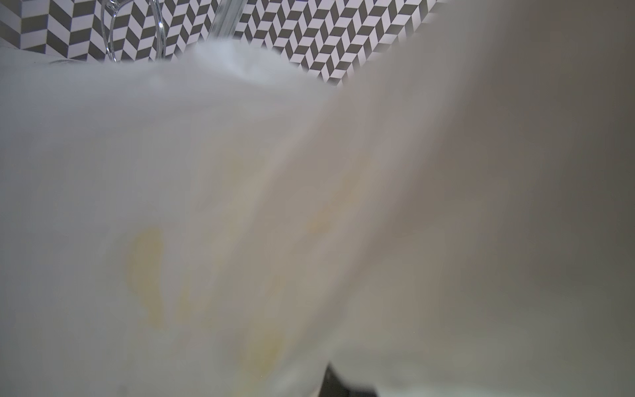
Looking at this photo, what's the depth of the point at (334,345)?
4.3 in
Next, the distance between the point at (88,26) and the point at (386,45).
20.6 in
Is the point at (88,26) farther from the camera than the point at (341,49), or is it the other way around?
the point at (341,49)
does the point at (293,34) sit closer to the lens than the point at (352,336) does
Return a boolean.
false
